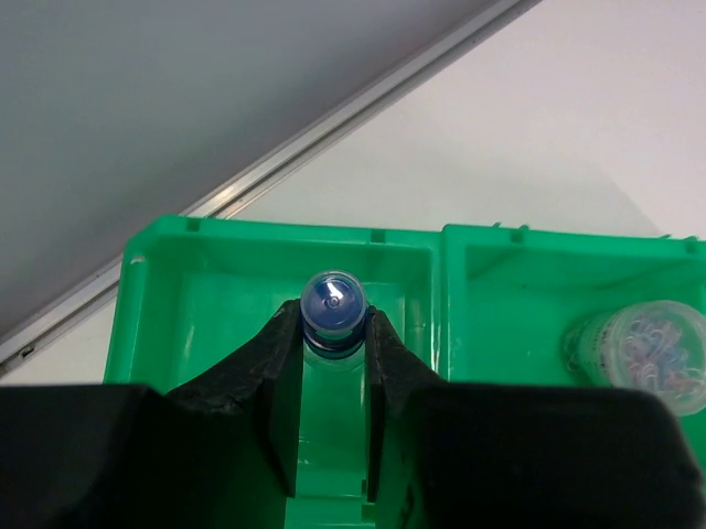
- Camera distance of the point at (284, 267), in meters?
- 0.246 m
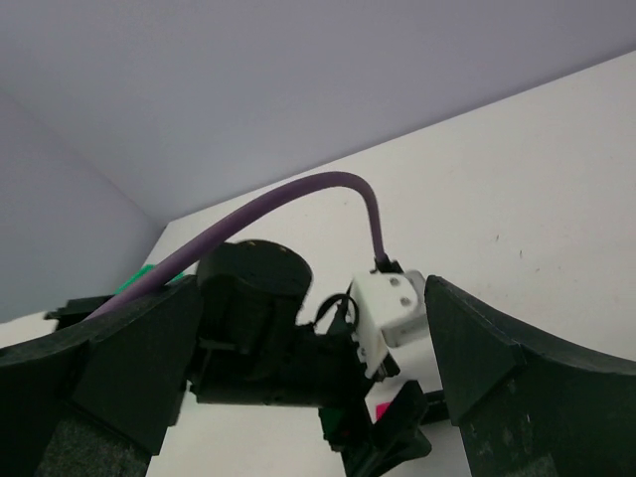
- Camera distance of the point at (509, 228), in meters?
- 0.459 m
